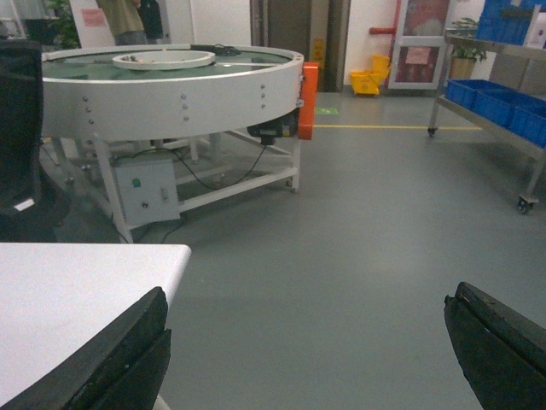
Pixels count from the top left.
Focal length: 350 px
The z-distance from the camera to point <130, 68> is 192 cm.
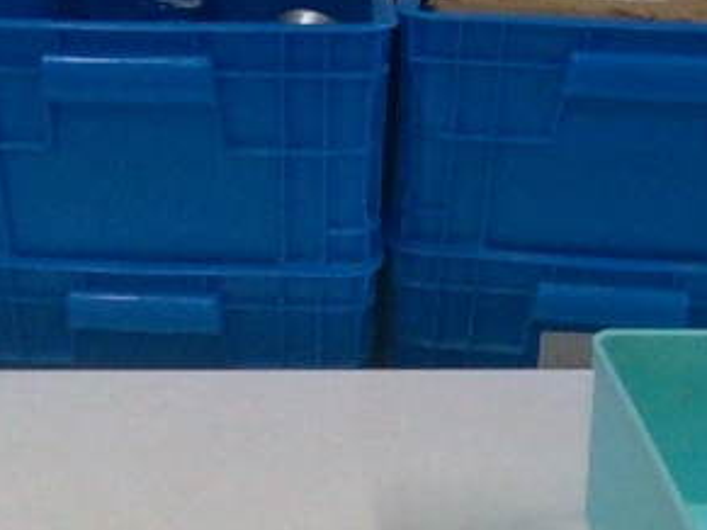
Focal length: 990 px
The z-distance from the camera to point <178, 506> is 51 cm.
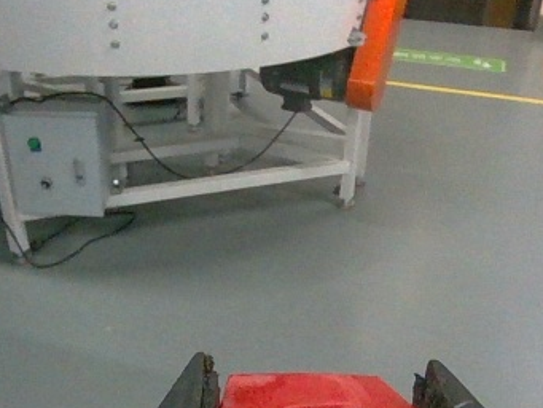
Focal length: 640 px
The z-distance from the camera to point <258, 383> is 10 cm.
